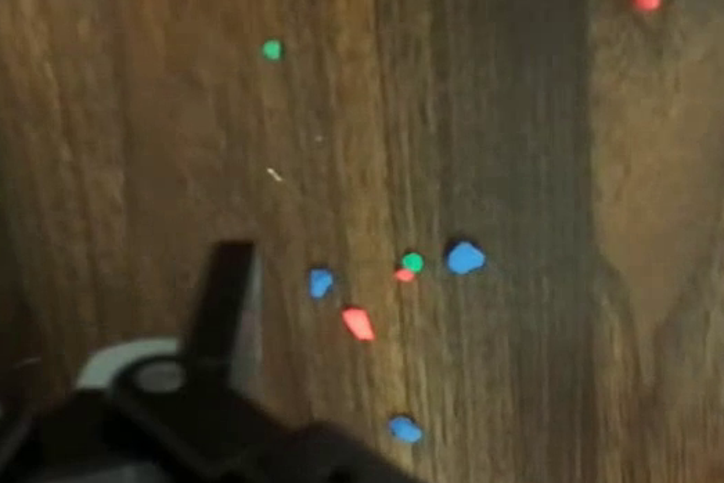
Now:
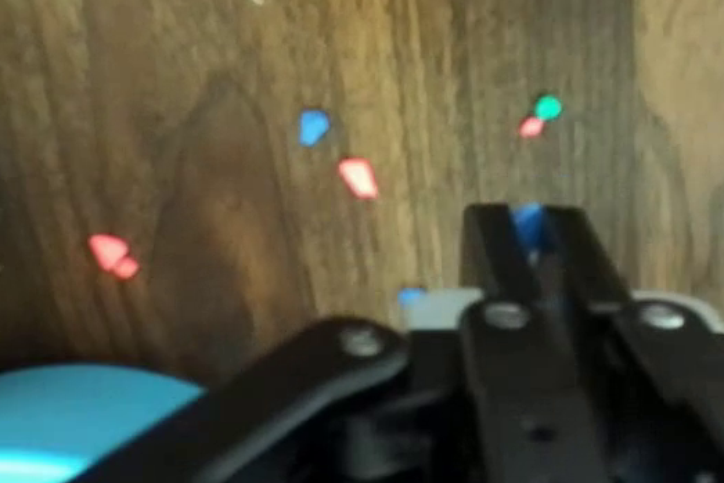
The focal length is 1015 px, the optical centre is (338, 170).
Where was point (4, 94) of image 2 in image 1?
[51, 259]
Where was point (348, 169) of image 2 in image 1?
[348, 316]
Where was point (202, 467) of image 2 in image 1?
on the gripper
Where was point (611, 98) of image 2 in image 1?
[572, 253]
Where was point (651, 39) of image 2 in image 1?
[606, 205]
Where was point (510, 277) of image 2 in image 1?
on the gripper
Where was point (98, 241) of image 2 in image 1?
hidden
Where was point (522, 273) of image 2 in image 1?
on the gripper
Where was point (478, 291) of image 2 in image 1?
on the gripper
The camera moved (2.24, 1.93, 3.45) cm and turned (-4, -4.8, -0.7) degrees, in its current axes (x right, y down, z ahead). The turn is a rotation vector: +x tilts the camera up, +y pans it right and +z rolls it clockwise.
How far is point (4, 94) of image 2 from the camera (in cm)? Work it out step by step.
In image 1: (51, 259)
Lens distortion: small
Without the rotation = (51, 259) rotated by (4, 4.8, 0.7) degrees = (141, 184)
Shift in x = 141 - 4 = 137 px
Pixels from centre = 141 - 338 = -197 px
Depth = (focal length * move right - pixels from centre * move ahead) / shift = (1015 * 2.24 - (-197) * 3.45) / 137 = (2273.6 - (-679.65)) / 137 = 2953.25 / 137 = 21.6 cm
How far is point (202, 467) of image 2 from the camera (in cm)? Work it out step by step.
In image 1: it moves with the camera, so can't triangulate
Estimated depth: about 9.8 cm
